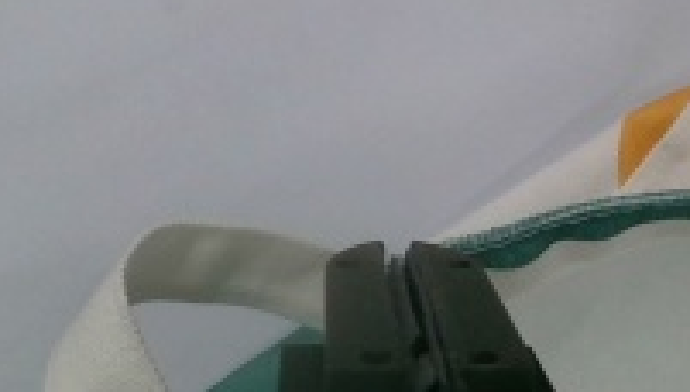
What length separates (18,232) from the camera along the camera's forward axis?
23.5 cm

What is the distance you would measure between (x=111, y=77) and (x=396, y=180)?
108 mm

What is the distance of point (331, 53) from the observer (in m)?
0.279

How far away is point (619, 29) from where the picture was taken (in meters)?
0.294

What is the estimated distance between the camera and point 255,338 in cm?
22.1

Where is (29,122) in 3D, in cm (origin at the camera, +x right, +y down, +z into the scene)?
(-10.9, -2.5, 25.6)

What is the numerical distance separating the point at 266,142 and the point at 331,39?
0.051 metres

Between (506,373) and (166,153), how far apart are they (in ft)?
0.636

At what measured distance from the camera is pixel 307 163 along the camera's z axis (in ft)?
0.837

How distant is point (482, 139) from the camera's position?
0.264 m

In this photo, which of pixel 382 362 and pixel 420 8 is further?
pixel 420 8

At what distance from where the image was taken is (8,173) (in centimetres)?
24.5

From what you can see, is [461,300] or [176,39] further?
[176,39]

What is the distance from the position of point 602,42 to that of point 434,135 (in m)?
0.080

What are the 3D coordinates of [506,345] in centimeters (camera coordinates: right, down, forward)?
(1.8, 1.7, 8.4)

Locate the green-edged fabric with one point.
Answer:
[626,214]

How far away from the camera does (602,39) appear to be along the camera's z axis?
0.291 m

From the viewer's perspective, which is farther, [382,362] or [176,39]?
[176,39]
